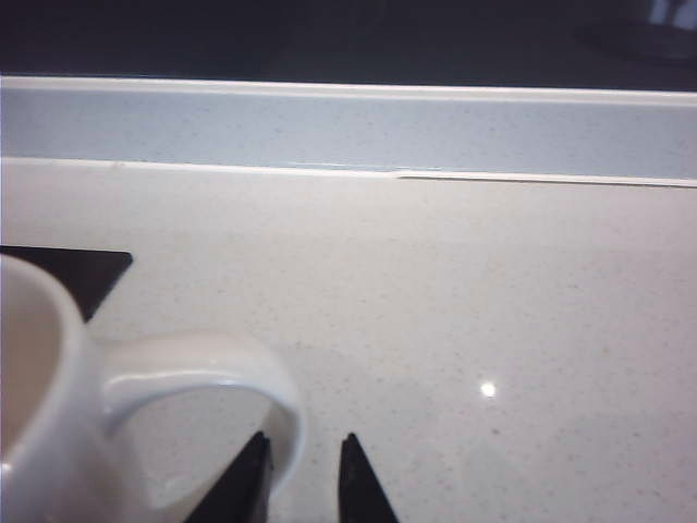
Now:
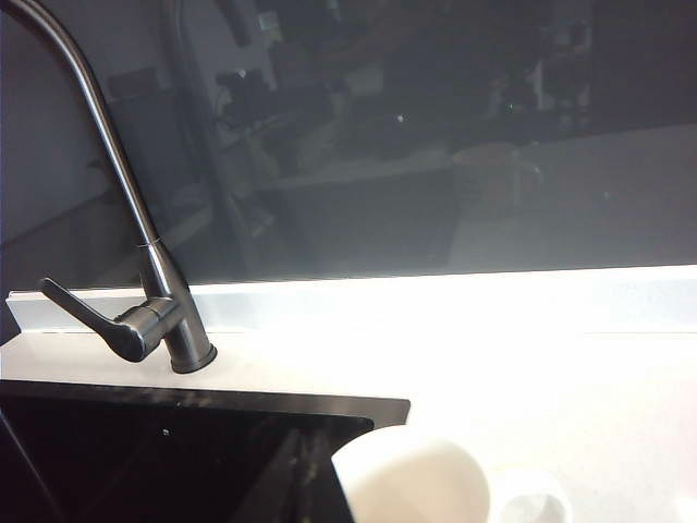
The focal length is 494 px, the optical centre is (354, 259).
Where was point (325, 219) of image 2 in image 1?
out of view
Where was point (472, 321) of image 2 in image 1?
[258, 153]
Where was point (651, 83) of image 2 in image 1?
out of view
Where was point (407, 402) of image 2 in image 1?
[127, 256]
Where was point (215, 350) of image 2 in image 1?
out of view
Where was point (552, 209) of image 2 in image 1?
out of view
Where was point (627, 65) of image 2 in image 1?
out of view
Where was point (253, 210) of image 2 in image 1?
out of view
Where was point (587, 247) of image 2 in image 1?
[422, 48]
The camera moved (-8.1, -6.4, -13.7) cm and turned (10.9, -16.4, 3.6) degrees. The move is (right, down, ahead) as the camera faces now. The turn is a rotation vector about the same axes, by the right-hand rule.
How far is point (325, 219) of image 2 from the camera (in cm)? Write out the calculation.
Match in image 1: out of view, so can't triangulate
Depth ≈ 49.5 cm
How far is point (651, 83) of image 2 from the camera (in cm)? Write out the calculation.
Match in image 1: out of view, so can't triangulate
Depth ≈ 36.2 cm
